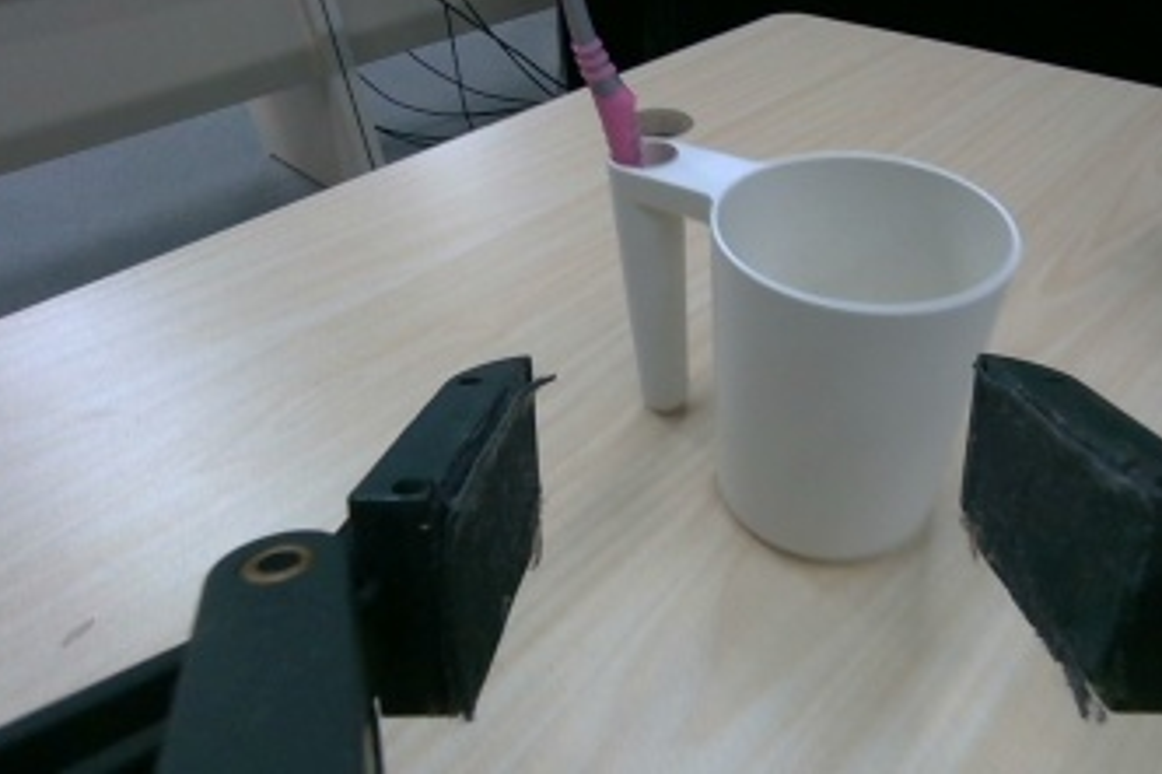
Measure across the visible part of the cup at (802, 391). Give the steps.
True size ≈ 11.4 cm
Opposite edges: (792, 552), (819, 154)
Size in the image = sqrt((819 - 792)^2 + (552 - 154)^2) = 399 px
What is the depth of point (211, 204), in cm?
173.4
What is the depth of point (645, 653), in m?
0.203
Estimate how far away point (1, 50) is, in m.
1.091
